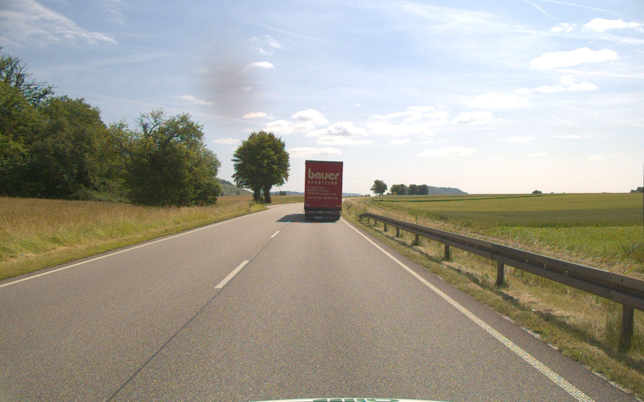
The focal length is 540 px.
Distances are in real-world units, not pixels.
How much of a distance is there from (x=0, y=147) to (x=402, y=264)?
236ft

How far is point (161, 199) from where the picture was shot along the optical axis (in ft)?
146

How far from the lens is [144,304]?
7.87 metres

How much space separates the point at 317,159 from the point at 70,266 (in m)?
24.4

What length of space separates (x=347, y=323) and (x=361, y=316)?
19.6 inches

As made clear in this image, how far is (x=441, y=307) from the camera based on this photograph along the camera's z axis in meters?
7.80

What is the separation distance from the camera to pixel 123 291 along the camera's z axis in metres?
8.95

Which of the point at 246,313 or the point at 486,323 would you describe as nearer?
the point at 486,323

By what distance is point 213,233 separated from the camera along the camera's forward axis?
23.3m

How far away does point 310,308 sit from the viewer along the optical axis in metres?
7.57

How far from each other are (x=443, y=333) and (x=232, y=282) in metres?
4.65

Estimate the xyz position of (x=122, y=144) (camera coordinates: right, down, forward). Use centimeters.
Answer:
(-1704, -423, 4500)

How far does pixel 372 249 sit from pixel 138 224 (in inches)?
495

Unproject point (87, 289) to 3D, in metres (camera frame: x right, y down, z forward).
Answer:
(-3.98, 1.46, 9.00)

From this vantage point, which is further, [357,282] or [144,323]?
[357,282]

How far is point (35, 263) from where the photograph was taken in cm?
1229

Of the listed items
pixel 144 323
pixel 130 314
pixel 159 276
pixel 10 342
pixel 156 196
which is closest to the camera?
pixel 10 342

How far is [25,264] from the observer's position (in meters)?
12.5

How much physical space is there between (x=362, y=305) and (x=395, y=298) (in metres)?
0.85

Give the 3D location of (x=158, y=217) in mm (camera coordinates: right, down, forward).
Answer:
(-10280, 1160, 32965)

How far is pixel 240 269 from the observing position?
11.7 metres

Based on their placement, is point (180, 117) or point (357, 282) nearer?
point (357, 282)

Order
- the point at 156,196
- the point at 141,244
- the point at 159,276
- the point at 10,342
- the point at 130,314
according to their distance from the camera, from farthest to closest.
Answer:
the point at 156,196
the point at 141,244
the point at 159,276
the point at 130,314
the point at 10,342
